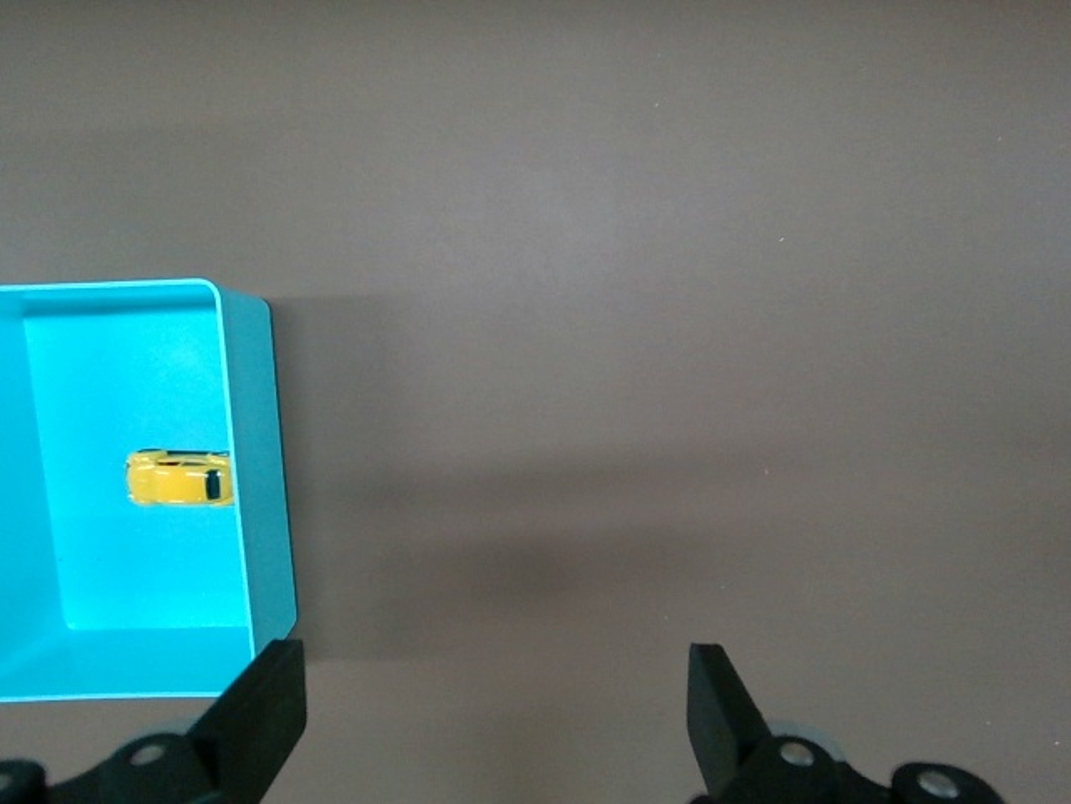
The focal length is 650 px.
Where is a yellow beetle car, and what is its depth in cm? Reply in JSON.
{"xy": [161, 476], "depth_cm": 55.8}
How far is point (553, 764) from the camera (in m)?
0.61
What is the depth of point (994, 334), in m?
0.55
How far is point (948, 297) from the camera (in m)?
0.55
